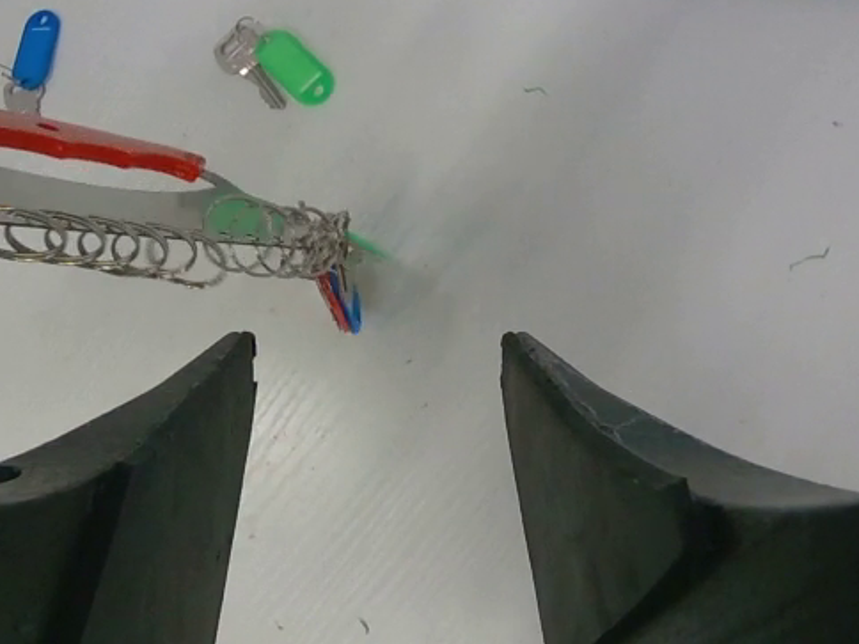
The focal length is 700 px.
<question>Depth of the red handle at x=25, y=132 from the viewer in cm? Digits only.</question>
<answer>20.0</answer>
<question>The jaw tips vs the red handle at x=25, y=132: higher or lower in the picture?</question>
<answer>Lower.</answer>
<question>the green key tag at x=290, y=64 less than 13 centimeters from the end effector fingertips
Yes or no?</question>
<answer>No.</answer>
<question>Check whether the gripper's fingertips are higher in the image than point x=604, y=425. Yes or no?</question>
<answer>Yes.</answer>
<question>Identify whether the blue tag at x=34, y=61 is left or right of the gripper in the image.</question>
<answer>left</answer>
